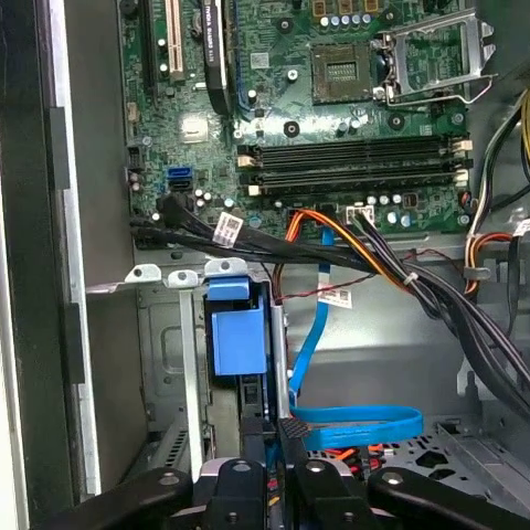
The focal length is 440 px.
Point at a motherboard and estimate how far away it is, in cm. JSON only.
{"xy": [263, 116], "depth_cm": 31.5}
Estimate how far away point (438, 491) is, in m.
0.102
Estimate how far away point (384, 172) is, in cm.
30.5
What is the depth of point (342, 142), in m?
0.310
